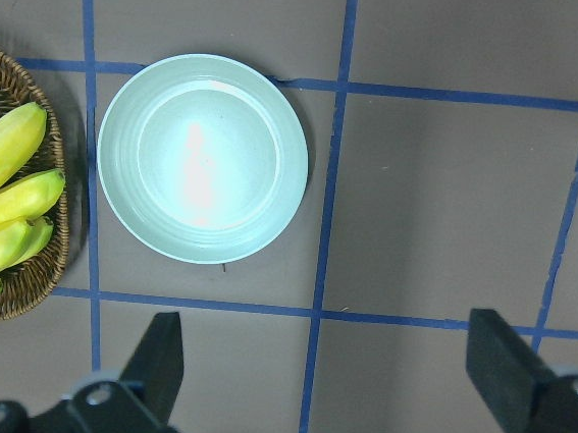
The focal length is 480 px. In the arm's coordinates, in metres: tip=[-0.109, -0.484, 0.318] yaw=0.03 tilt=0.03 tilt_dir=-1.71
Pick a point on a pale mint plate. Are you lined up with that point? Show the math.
Pale mint plate: at (203, 161)
Spot straight below the gripper: (310, 167)
Offset right in the image ≈ -0.103 m
Offset up in the image ≈ 0.009 m
Image right, in the arm's axes = (cos(yaw), sin(yaw)) = (cos(0.03), sin(0.03)) = (1.000, 0.030)
Image up, in the arm's axes = (-sin(yaw), cos(yaw)) = (-0.030, 1.000)
Move = offset right * image right + offset up * image up = -0.103 * (1.000, 0.030) + 0.009 * (-0.030, 1.000) = (-0.103, 0.006) m
Goal = tip + move = (-0.109, -0.484) + (-0.103, 0.006) = (-0.212, -0.478) m
Distance to move = sqrt((-0.103)^2 + 0.006^2) = 0.103 m
Lined up (within 0.02 m)? 0.103 >= 0.02, so no
